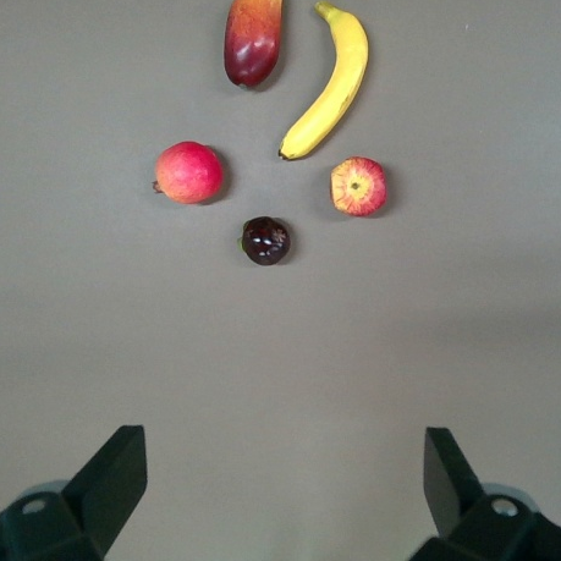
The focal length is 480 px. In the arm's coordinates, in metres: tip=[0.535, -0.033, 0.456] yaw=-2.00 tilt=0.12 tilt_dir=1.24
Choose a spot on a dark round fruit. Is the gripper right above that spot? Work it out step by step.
Dark round fruit: at (265, 242)
Spot straight below the gripper: (347, 285)
Gap right in the image: about -0.096 m
Gap up in the image: about 0.058 m
Image right, in the arm's axes = (cos(yaw), sin(yaw)) = (cos(-2.00), sin(-2.00)) = (-0.416, -0.909)
Image up, in the arm's axes = (-sin(yaw), cos(yaw)) = (0.909, -0.416)
Move = gap right * image right + gap up * image up = -0.096 * (-0.416, -0.909) + 0.058 * (0.909, -0.416) = (0.093, 0.063) m
New position = tip + move = (0.535, -0.033) + (0.093, 0.063) = (0.628, 0.030) m
Distance to move = sqrt(0.093^2 + 0.063^2) = 0.112 m
Lined up (within 0.02 m)? 0.112 >= 0.02, so no
